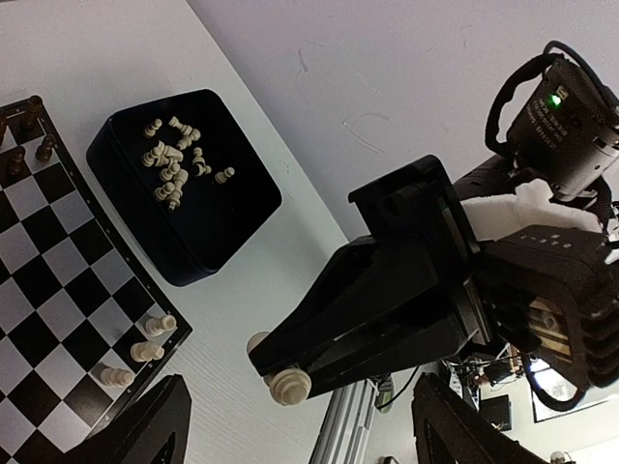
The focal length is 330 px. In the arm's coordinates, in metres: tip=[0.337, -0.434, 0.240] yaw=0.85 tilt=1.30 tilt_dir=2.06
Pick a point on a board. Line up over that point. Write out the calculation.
Board: at (78, 297)
Going straight down, the gripper lands at: (299, 396)
Gap right in the image ≈ -0.033 m
Gap up in the image ≈ 0.078 m
Image right, in the arm's axes = (cos(yaw), sin(yaw)) = (cos(0.85), sin(0.85)) = (0.660, 0.751)
Image up, in the arm's axes = (-sin(yaw), cos(yaw)) = (-0.751, 0.660)
Move = gap right × image right + gap up × image up = -0.033 × (0.660, 0.751) + 0.078 × (-0.751, 0.660) = (-0.080, 0.027) m
Target = tip + move = (0.337, -0.434) + (-0.080, 0.027) = (0.257, -0.407) m
Length of the move = √((-0.080)² + 0.027²) = 0.084 m
Lined up before moving (within 0.02 m)? 0.084 ≥ 0.02, so no
